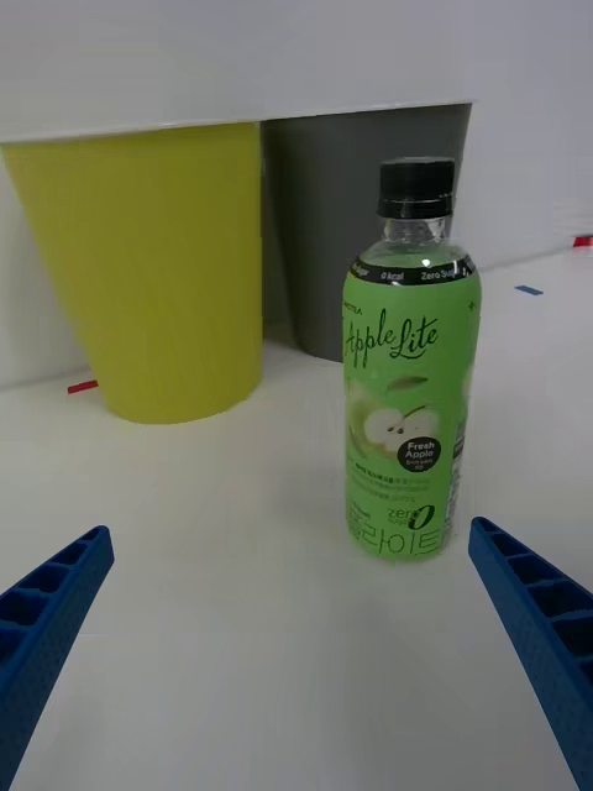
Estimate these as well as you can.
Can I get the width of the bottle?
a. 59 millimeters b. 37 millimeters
a.

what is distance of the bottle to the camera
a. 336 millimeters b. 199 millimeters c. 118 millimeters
b.

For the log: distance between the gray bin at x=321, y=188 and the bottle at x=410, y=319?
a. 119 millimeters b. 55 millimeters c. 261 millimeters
c.

